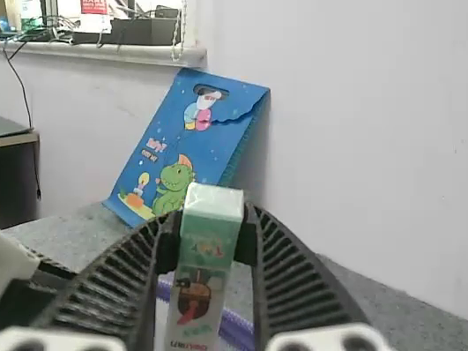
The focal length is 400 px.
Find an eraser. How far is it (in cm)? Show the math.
Location: (204, 281)
Edge pixels: (176, 266), (228, 273)
Size in the image = √((228 − 176)² + (273 − 266)²) = 52 px
Real size ≈ 1.5 cm
Depth = focal length × real size ÷ size in the image = 400 × 1.5 ÷ 52 = 11.5 cm
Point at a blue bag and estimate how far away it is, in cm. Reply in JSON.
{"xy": [187, 149], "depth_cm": 58.8}
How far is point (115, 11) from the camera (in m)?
0.959
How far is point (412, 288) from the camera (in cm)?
46.4
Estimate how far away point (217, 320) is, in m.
0.123
